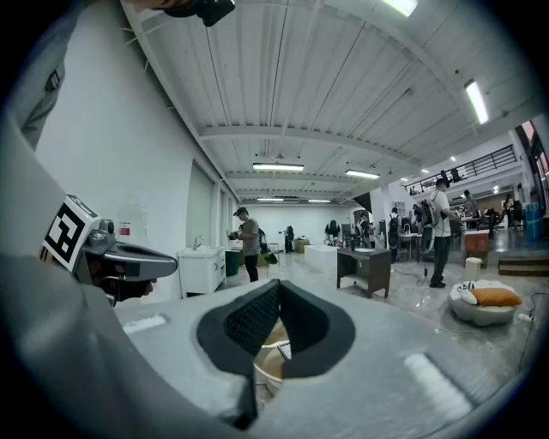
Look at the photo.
How much farther from the viewer is pixel 377,198 than pixel 162,251?
=> roughly 3.05m
Pixel 175,155 or pixel 221,249, which one's closer?
=> pixel 175,155
Estimate how far from the lens pixel 238,201 is.
=> roughly 5.11m
Distance, pixel 175,155 to pixel 216,233?
=> roughly 2.47m
